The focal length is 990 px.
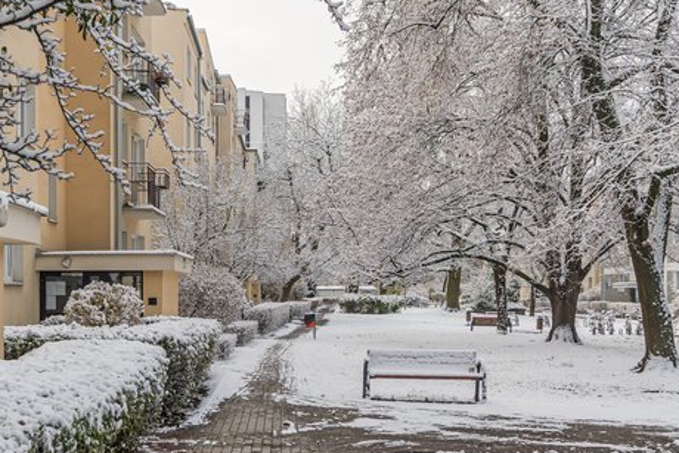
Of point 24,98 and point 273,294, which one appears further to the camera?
point 273,294

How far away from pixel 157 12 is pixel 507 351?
1254cm

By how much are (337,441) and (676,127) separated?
775 cm

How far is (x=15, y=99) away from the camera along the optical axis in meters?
4.14

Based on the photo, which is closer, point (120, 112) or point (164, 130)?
point (164, 130)

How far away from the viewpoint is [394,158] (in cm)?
2310

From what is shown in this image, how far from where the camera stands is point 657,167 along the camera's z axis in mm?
16107

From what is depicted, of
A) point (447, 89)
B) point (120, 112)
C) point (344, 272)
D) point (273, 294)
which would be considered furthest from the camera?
point (273, 294)

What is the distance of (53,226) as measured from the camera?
22.5m

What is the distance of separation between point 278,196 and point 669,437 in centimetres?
3546

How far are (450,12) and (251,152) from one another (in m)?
44.0

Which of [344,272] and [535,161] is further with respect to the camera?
[344,272]

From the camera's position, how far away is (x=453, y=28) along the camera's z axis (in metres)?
17.0

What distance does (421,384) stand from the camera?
16.9 m

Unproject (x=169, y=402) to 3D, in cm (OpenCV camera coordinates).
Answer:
(-211, 215, 1229)

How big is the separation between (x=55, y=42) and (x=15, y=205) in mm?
5753

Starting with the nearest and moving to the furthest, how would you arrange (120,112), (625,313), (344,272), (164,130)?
(164,130) < (120,112) < (344,272) < (625,313)

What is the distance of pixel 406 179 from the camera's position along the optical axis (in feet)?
77.5

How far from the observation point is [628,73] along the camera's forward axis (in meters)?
16.9

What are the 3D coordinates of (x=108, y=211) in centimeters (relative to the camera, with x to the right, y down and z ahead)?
(-556, -36, 2361)

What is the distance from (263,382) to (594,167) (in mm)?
7286

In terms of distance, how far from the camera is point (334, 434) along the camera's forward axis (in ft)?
37.8

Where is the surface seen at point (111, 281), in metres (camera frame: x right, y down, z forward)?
(-4.80, 1.14, 20.75)
